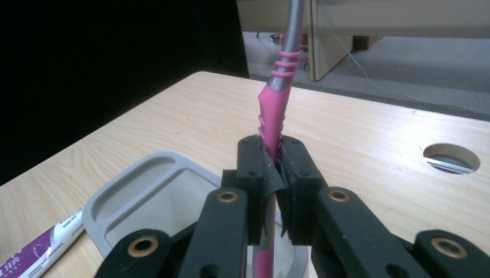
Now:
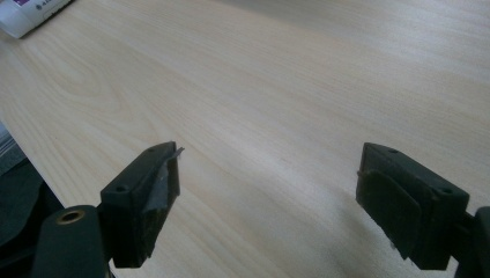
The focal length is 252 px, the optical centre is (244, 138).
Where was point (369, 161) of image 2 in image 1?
on the gripper
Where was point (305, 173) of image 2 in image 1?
out of view
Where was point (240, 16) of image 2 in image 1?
out of view
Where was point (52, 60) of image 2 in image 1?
out of view
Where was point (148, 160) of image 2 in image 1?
on the gripper
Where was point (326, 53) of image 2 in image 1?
out of view
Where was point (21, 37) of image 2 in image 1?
out of view
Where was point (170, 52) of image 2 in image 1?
out of view
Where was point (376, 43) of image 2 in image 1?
out of view
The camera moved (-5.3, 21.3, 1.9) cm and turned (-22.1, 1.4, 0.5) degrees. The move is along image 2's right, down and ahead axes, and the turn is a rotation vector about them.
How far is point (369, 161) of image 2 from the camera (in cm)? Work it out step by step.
In image 1: it moves with the camera, so can't triangulate
Estimated depth ≈ 8.5 cm
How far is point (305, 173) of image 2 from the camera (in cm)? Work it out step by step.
In image 1: out of view, so can't triangulate
Estimated depth ≈ 13.0 cm
